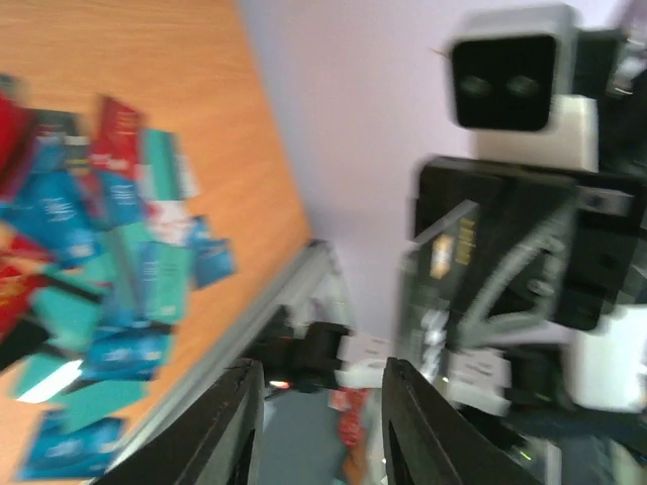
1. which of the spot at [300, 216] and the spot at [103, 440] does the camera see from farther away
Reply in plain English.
Depth comparison of the spot at [300, 216] and the spot at [103, 440]: the farther is the spot at [300, 216].
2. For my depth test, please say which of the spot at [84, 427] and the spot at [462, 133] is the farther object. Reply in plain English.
Measured from the camera, the farther of the spot at [84, 427] and the spot at [462, 133] is the spot at [462, 133].
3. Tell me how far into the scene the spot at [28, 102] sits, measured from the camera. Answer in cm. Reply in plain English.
The distance between the lens and the spot at [28, 102] is 34.6 centimetres.
